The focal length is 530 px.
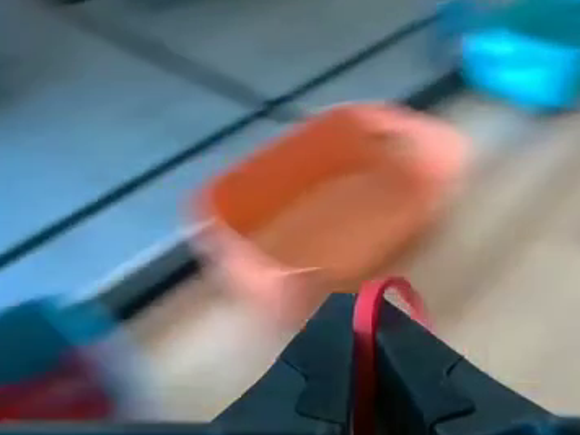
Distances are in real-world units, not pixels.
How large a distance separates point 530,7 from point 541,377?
14.68 inches

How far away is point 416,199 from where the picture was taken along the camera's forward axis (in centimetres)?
36.3

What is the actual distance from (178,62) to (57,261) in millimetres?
1359

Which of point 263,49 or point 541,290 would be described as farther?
point 263,49

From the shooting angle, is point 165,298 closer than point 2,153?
Yes

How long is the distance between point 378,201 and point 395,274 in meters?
0.065

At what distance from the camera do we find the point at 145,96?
7.949 ft

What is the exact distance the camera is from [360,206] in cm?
36.9

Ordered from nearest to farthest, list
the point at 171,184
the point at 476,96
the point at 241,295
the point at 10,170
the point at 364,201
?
the point at 241,295 → the point at 364,201 → the point at 476,96 → the point at 171,184 → the point at 10,170

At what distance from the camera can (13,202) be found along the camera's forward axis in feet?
6.307

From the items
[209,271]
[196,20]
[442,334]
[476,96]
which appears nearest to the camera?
[442,334]

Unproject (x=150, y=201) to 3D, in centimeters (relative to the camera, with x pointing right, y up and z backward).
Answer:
(-47.6, 5.5, -183.4)

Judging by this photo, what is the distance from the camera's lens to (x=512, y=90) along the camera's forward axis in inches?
17.50

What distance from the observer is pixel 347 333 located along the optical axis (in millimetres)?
83

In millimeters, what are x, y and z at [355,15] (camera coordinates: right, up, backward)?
(357, 1085, -2837)

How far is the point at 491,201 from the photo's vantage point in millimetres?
366

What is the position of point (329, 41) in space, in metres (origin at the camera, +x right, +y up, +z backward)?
(0.201, 0.874, -2.632)

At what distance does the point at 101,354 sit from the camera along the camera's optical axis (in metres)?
0.244

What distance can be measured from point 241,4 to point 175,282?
3.120 meters

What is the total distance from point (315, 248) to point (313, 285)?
8.0cm

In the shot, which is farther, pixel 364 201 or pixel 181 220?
pixel 181 220

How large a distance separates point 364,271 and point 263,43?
2.594m

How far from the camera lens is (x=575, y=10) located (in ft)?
1.642
